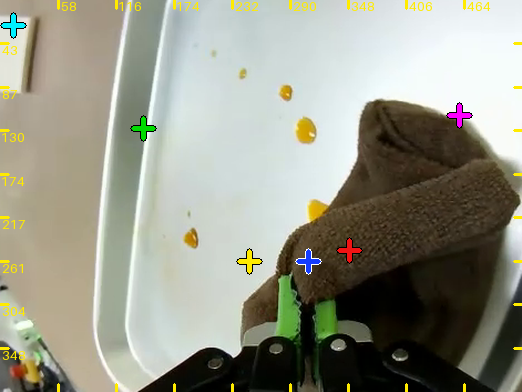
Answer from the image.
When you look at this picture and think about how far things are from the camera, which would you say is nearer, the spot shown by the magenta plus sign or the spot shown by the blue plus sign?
the spot shown by the blue plus sign
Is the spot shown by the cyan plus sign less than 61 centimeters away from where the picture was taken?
Yes.
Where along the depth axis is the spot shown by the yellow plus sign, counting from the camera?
Close to 23.8 centimeters.
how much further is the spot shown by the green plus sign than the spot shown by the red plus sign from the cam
The spot shown by the green plus sign sits 17.5 centimeters further back.
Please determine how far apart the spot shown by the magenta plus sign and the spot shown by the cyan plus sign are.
About 53.7 centimeters apart.
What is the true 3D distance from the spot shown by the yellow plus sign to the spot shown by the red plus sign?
Approximately 12.6 centimeters.
